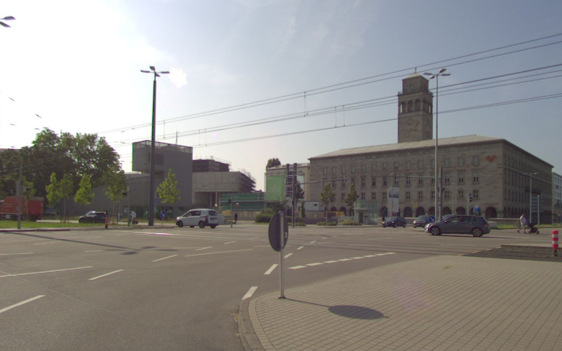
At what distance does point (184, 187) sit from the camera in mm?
75434

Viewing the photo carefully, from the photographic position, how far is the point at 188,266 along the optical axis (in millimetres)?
10594

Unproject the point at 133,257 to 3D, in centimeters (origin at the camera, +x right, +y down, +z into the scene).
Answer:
(-455, 248, 1266)

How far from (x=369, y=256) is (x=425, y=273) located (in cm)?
470

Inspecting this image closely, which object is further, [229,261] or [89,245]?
[89,245]

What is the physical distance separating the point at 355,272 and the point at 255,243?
9201mm

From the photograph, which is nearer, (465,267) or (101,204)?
(465,267)

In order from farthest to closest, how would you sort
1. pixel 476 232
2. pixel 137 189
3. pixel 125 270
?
pixel 137 189
pixel 476 232
pixel 125 270

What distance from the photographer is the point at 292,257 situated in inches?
500

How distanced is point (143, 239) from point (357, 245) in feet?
34.6

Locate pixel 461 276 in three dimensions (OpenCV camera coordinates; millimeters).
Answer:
(3642, 1984, 8190)

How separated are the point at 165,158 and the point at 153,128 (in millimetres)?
34758

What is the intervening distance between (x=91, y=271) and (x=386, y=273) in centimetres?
701

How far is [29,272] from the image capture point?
9786mm

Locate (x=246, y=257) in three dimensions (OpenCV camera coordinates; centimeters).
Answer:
(-107, 247, 1270)

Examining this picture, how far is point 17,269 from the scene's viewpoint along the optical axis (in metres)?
10.3

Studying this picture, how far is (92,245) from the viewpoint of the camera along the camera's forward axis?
54.6 ft

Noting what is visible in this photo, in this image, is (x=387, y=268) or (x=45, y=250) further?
(x=45, y=250)

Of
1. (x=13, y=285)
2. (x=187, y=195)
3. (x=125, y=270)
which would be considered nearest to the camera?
(x=13, y=285)

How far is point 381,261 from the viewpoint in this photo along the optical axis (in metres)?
11.7

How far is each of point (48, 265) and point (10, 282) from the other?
95.0 inches

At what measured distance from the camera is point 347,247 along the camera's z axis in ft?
56.2

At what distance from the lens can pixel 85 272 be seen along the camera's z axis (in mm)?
9835
